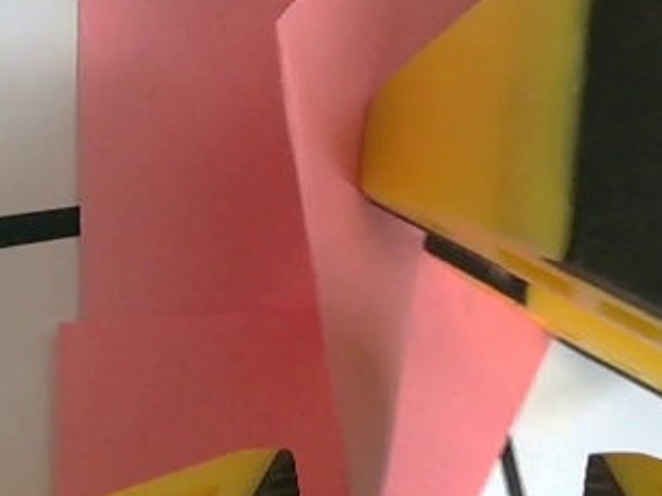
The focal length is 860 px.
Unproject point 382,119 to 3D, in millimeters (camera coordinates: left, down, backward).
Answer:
(-7, -17, -110)

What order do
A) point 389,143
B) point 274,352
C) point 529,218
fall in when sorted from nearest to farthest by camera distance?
point 529,218
point 389,143
point 274,352

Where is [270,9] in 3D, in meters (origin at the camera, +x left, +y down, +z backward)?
(0.010, -0.039, -0.140)

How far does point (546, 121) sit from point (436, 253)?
6.8 cm

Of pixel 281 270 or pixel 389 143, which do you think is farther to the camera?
pixel 281 270

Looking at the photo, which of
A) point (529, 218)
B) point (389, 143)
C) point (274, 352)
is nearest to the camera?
point (529, 218)

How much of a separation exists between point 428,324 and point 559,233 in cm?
7.2

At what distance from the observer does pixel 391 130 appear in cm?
10.7

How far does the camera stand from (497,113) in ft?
0.286

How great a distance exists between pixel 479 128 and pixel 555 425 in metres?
0.091

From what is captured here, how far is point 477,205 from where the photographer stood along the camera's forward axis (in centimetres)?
8.6

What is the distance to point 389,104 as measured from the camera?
0.110 metres

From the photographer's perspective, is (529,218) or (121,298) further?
(121,298)

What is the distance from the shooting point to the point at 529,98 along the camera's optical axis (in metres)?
0.083

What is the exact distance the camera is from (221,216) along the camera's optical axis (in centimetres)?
12.9

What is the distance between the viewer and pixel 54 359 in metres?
0.114

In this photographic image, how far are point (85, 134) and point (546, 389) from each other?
0.096 meters

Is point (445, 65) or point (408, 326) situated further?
point (408, 326)

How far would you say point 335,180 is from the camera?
117 millimetres

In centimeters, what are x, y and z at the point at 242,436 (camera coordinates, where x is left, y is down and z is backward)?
(1.2, 2.7, -12.6)

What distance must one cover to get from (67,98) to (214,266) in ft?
0.101

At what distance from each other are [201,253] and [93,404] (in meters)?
0.025

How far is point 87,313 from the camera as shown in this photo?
0.117 m
